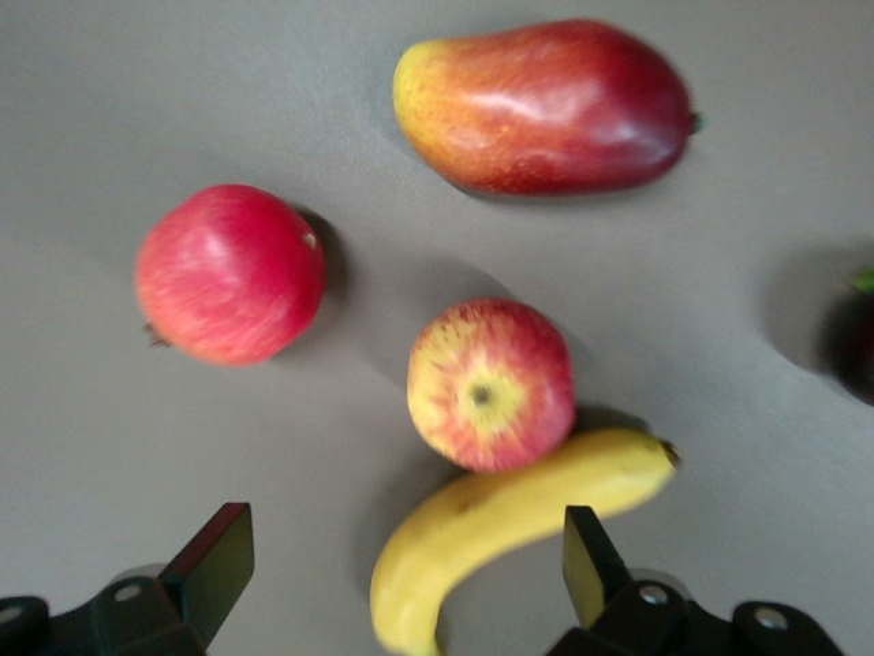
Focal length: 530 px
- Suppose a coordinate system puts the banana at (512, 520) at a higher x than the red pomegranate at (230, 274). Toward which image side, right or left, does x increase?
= right
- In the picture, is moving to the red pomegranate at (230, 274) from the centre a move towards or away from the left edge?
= towards
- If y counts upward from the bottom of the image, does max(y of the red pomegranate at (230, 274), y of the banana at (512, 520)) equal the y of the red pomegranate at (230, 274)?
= yes
